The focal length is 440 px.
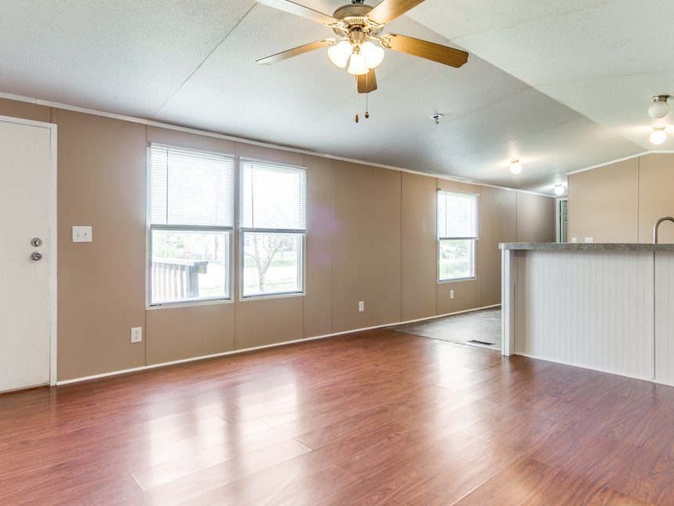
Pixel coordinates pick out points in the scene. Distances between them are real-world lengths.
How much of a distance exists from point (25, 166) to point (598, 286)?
15.1 ft

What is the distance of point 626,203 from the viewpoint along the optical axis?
6.16 meters

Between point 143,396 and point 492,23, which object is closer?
point 492,23

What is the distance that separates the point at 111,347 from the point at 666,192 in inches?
272

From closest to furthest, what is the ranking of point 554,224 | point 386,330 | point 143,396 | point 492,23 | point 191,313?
point 492,23 → point 143,396 → point 191,313 → point 386,330 → point 554,224

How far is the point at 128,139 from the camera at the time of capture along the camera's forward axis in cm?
397

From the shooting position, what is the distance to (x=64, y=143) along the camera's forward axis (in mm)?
3697

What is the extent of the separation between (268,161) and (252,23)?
2.24 metres

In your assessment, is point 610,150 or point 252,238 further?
point 610,150

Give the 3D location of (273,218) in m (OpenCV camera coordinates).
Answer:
(-0.63, -0.38, 4.85)

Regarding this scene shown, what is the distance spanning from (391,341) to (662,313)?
8.76ft

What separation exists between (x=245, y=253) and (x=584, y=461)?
3.48 meters

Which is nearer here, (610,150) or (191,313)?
(191,313)

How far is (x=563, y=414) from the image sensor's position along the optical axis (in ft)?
8.85

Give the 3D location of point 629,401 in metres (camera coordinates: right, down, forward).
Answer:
(2.03, 1.01, 2.86)

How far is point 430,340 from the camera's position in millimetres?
5023

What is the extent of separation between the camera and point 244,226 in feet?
15.1

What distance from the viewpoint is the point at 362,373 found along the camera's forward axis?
3756mm

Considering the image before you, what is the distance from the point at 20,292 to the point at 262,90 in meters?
2.35

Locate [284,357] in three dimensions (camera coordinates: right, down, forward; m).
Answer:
(-0.47, 1.01, 4.40)

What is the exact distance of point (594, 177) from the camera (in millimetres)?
6559

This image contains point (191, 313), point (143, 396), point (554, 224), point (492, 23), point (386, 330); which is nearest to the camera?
point (492, 23)

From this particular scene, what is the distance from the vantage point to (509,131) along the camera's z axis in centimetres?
463
